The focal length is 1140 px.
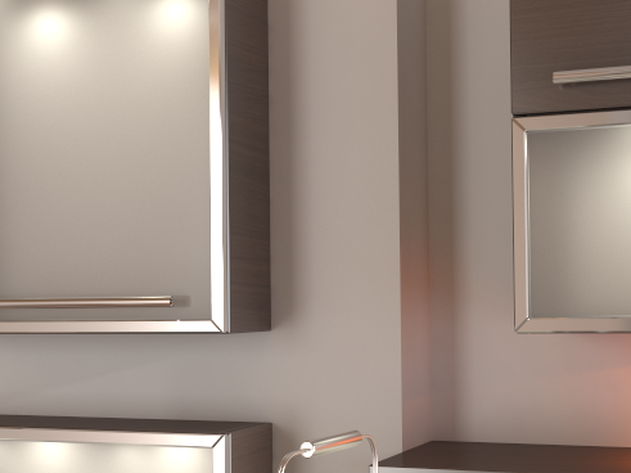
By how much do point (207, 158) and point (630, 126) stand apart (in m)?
0.64

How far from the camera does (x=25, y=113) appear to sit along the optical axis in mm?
1897

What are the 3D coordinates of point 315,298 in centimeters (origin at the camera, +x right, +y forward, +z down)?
(0, 185, 10)

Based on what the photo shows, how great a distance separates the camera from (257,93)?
6.10 feet

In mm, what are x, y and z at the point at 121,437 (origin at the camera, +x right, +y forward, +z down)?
(-303, 1788, 315)

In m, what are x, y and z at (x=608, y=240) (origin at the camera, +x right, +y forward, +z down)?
(0.39, 1.51, 0.01)

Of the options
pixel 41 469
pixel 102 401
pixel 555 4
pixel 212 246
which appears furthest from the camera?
pixel 102 401

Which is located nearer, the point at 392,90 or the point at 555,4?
the point at 555,4

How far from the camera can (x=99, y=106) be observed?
1.84 meters

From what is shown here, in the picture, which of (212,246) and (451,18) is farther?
(451,18)

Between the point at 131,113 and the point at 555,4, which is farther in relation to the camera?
the point at 131,113

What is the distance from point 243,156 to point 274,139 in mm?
103

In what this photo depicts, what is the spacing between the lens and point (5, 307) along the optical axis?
1858 mm

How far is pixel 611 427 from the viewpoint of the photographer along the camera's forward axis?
179 cm

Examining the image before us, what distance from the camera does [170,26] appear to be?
179 centimetres

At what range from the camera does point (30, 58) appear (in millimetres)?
1898

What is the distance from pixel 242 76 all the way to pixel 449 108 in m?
0.36

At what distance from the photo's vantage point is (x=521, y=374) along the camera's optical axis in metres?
1.86

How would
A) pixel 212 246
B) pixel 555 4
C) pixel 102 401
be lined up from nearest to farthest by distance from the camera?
pixel 555 4
pixel 212 246
pixel 102 401

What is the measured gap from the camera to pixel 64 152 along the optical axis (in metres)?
1.86

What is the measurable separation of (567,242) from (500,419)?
1.47ft

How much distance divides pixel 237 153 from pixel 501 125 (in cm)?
45

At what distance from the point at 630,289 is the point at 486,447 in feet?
1.42
